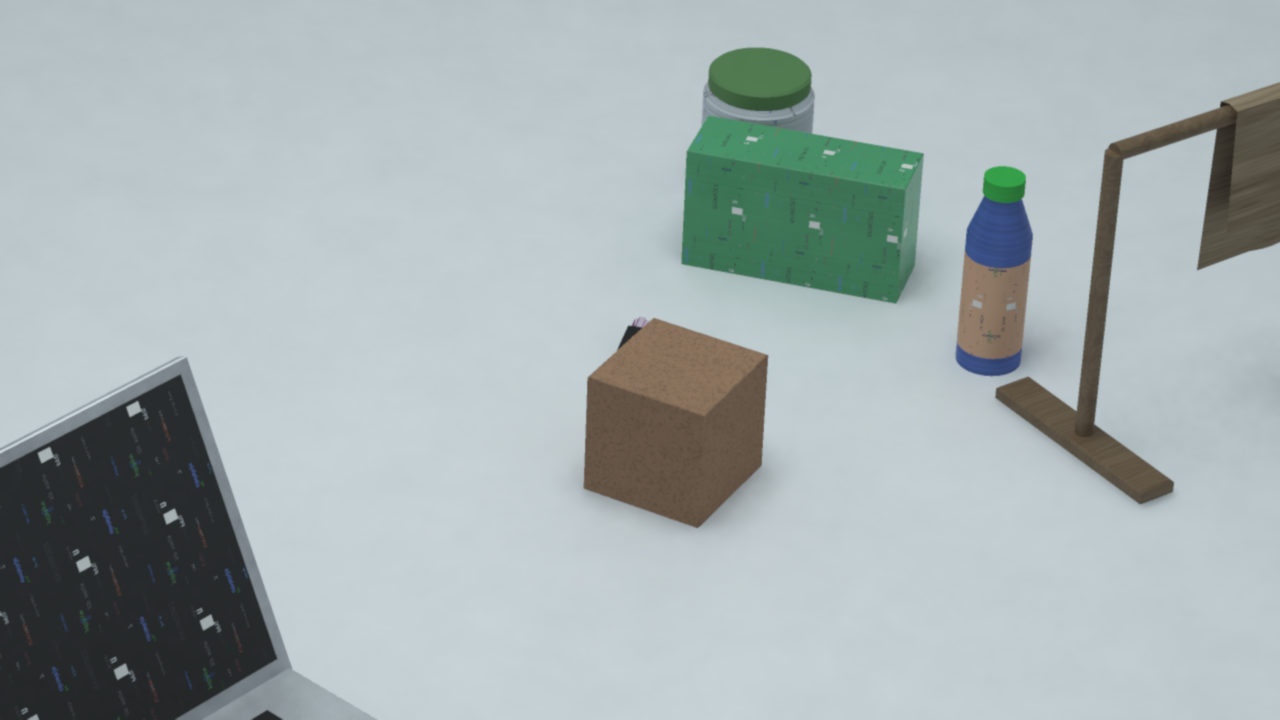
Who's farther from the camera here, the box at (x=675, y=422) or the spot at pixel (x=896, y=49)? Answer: the spot at pixel (x=896, y=49)
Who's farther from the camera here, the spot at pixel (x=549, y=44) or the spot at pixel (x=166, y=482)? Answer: the spot at pixel (x=549, y=44)
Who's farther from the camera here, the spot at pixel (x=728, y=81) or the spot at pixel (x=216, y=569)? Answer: the spot at pixel (x=728, y=81)
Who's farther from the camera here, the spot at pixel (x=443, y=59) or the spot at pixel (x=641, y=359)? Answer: the spot at pixel (x=443, y=59)
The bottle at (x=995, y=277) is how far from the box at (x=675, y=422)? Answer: 0.30 metres
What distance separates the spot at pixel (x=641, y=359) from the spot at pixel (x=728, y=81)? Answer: 0.38 metres
